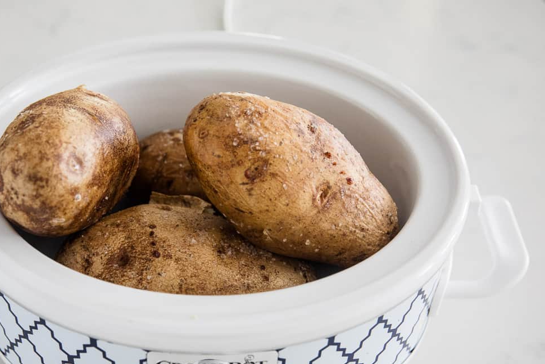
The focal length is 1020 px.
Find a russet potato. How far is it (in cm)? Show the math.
Position in the image: (177, 252)
Opposite edges: (68, 239), (311, 268)
Apparent size = √((311 − 68)² + (268 − 239)²) = 245 px
Real size ≈ 12.9 cm
Distance = focal length × real size ÷ apparent size = 1020 × 12.9 ÷ 245 = 53.7 cm
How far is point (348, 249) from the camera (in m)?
0.542
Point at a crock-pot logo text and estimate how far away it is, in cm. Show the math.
Position in the image: (210, 363)
Opposite edges: (147, 363), (276, 360)
Apparent size = √((276 − 147)² + (363 − 360)²) = 129 px
Real size ≈ 6.1 cm
Distance = focal length × real size ÷ apparent size = 1020 × 6.1 ÷ 129 = 48.2 cm
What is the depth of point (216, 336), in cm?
46.4
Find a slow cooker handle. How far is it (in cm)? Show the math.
Position in the image: (498, 246)
Opposite edges: (487, 295), (503, 198)
Apparent size = √((503 − 487)² + (295 − 198)²) = 98 px
Real size ≈ 5.4 cm
Distance = focal length × real size ÷ apparent size = 1020 × 5.4 ÷ 98 = 56.2 cm
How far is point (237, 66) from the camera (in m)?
0.624
